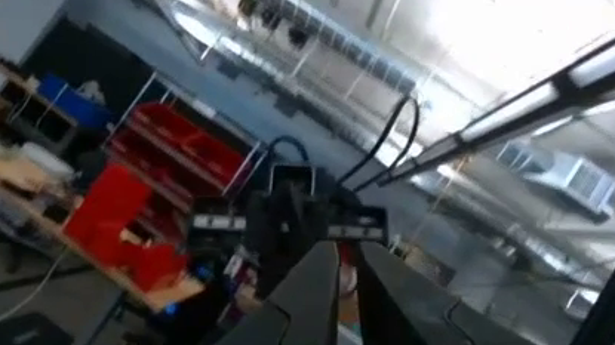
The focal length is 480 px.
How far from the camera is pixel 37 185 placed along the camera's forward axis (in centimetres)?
241.5

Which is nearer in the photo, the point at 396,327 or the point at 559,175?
the point at 396,327

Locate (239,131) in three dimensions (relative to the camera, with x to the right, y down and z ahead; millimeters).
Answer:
(-678, -409, 4788)

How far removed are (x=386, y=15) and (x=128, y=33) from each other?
105.64 inches

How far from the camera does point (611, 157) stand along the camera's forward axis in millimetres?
3557

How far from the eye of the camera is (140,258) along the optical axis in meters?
2.227

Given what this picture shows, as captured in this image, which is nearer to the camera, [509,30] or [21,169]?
[21,169]

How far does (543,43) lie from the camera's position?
113.98 inches

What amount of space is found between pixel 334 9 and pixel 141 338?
2.918m

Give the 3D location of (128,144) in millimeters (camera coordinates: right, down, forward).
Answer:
(-1615, -251, 4322)

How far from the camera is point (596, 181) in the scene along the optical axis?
3753mm

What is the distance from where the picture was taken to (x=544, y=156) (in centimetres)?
383.5

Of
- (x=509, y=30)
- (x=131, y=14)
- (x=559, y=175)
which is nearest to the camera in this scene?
(x=509, y=30)

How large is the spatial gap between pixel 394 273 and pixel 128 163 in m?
4.528

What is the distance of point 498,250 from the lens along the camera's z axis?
4.827 meters

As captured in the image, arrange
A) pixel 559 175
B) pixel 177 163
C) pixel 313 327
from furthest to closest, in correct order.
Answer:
pixel 177 163, pixel 559 175, pixel 313 327

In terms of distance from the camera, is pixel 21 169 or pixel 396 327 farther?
pixel 21 169

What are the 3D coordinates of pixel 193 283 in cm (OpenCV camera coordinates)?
(-64.5, 63.0, 270.0)

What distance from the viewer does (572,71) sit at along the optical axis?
5.874 feet

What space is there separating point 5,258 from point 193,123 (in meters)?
1.989

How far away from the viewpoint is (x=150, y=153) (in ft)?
14.339

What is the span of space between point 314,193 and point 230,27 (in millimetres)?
4580

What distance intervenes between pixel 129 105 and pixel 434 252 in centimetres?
333.8
